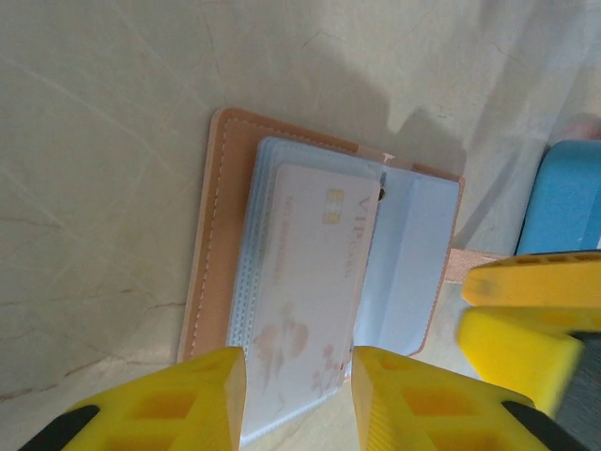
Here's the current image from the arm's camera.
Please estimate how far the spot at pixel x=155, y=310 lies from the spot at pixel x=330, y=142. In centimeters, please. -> Somewhere around 8.0 centimeters.
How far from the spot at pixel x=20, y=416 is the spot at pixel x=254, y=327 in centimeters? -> 5.9 centimeters
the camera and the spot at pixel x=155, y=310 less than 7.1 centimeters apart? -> No
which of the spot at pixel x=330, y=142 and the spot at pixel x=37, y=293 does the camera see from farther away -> I'd go with the spot at pixel x=330, y=142.
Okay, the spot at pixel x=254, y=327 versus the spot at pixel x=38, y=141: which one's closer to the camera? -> The closer one is the spot at pixel x=38, y=141.
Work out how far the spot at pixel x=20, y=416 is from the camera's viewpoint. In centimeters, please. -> 8.3 centimeters, roughly.
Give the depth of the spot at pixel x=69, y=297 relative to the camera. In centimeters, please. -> Approximately 8.5 centimeters.
